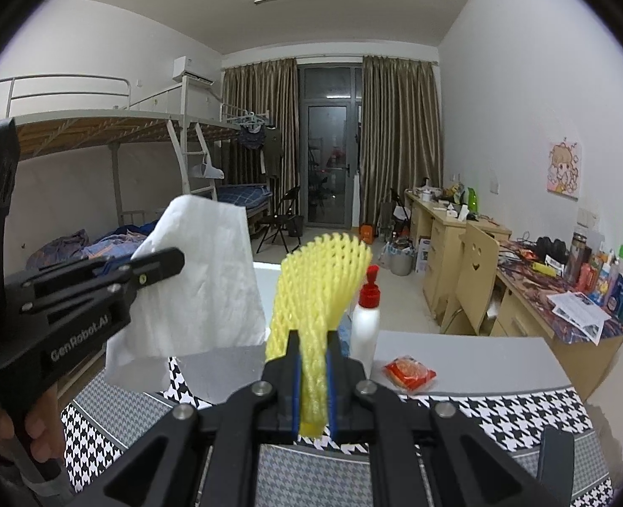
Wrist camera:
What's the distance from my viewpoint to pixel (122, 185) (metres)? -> 2.051 metres
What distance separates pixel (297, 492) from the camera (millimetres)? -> 199 millimetres
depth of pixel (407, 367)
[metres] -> 0.367 metres
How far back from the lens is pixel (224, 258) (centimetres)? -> 19.1 centimetres
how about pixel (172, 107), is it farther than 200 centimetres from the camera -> Yes
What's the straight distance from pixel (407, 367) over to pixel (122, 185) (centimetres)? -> 282.9 centimetres
